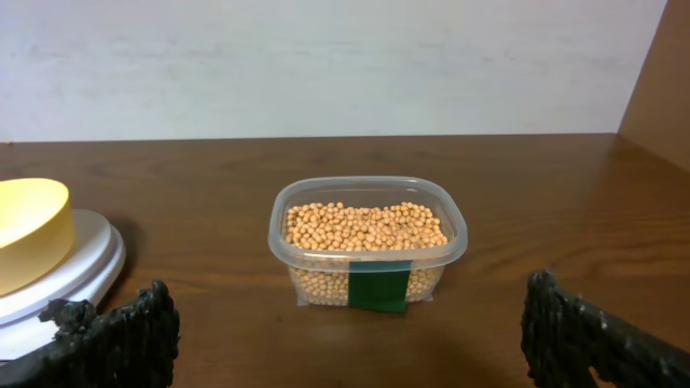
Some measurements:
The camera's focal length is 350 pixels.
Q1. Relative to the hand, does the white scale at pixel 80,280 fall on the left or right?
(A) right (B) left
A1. B

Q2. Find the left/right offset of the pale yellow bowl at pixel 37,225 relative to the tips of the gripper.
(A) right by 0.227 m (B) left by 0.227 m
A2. B

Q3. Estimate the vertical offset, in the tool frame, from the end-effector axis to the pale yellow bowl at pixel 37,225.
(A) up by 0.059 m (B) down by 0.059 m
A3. B

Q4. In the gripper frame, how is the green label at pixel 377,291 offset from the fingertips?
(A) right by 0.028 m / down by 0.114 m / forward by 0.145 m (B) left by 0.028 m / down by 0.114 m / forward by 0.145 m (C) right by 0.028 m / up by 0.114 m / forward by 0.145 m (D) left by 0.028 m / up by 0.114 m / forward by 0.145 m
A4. A

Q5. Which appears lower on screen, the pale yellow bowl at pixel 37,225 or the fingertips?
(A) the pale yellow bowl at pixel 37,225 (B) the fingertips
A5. B

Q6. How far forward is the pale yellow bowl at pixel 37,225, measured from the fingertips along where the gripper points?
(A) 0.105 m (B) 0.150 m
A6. B

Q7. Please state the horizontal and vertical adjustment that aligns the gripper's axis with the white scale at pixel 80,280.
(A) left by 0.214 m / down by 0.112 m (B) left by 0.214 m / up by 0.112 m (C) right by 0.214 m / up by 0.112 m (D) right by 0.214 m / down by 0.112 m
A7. A

